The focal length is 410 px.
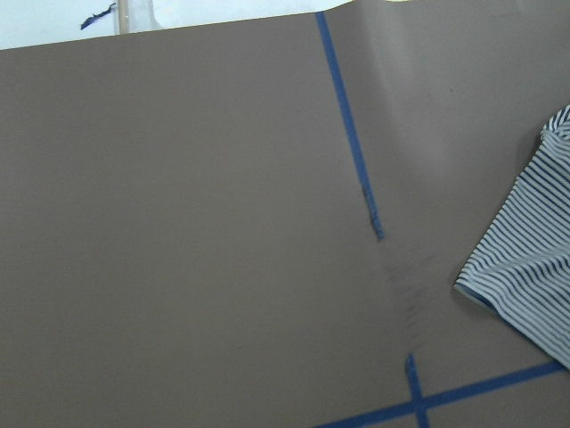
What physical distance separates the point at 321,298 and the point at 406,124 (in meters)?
0.188

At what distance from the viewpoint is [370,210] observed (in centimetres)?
36.9

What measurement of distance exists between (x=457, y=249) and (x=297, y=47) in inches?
9.79

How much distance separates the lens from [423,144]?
39.5 cm

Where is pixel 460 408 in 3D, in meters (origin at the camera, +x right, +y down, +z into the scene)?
(0.136, 0.150, 0.323)

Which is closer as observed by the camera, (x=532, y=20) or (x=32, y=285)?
(x=32, y=285)

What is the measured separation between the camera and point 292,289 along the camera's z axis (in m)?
0.342

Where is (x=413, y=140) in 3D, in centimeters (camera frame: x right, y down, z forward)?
(12.2, -7.3, 39.5)

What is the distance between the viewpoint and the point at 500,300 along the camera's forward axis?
352mm

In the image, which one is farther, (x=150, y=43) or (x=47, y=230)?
(x=150, y=43)

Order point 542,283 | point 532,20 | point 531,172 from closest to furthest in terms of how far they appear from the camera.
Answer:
point 542,283 → point 531,172 → point 532,20

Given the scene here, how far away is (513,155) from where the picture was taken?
15.71 inches

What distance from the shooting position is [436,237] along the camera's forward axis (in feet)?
1.202

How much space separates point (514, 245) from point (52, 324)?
391 mm

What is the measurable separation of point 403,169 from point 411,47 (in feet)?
0.461

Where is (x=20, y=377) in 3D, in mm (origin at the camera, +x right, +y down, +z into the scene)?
(-196, 119, 305)

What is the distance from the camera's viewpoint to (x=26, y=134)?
0.367m

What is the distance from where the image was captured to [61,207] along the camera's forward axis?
349 mm

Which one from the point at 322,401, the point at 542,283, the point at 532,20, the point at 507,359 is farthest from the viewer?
the point at 532,20

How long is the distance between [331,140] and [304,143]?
26mm

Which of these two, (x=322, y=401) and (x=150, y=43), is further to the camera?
(x=150, y=43)

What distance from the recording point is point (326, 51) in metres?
0.419

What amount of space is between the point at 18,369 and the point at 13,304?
0.049 metres
